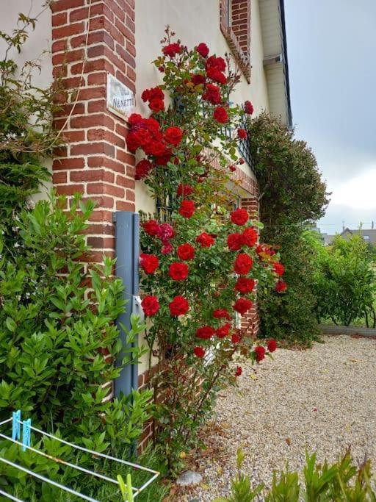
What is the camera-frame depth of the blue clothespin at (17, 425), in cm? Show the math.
Opposite edges: (16, 410), (16, 440)
True size parallel to the image plane ≈ 12.7 cm
Size in pixels = 440 − 410 = 30 px
Focal length ≈ 360 px
Depth = focal length × true size ÷ size in pixels = 360 × 12.7 ÷ 30 = 152.4 cm
